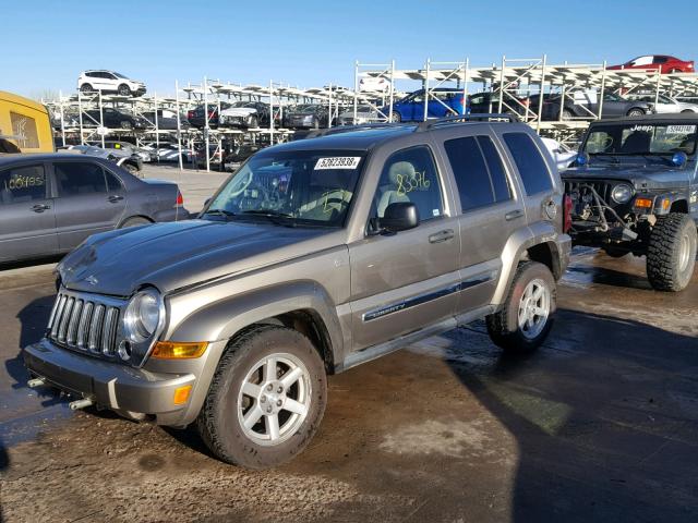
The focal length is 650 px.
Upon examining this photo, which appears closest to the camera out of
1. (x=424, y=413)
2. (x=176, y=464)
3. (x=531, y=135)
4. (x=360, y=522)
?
(x=360, y=522)

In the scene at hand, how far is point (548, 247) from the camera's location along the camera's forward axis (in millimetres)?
5590

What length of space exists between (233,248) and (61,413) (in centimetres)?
184

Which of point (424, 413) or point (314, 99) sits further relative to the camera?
point (314, 99)

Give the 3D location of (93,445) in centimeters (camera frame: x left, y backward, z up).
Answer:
(152, -385, -110)

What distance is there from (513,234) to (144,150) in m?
35.2

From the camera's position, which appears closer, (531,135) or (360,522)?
(360,522)

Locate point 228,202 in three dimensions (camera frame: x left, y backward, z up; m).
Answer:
(0.87, -4.66, 0.43)

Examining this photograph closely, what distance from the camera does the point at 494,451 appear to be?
3691mm

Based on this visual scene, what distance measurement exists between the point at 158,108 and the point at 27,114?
3118 cm

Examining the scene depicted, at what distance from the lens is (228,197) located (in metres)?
4.72

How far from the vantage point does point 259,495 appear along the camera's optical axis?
3.26 m

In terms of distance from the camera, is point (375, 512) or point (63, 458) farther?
point (63, 458)

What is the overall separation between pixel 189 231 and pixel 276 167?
0.90 meters

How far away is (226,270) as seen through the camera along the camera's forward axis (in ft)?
11.0

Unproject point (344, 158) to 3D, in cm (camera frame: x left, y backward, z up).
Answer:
(3, -425, 68)

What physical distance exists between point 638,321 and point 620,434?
108 inches

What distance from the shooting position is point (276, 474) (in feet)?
11.4

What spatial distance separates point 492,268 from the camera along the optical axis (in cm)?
484

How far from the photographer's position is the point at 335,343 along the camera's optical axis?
3738 millimetres

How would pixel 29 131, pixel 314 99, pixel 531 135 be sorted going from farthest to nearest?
pixel 314 99, pixel 29 131, pixel 531 135

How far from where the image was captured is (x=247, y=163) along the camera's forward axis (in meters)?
4.94

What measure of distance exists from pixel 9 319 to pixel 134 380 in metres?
3.98
